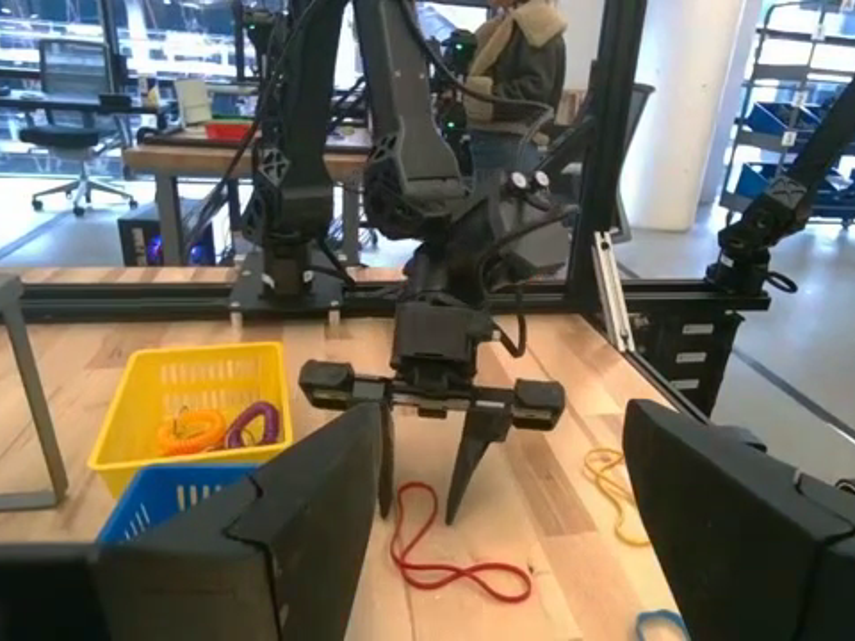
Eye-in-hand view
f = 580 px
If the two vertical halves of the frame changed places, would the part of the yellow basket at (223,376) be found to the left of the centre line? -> no
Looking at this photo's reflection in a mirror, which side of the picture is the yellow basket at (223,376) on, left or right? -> right
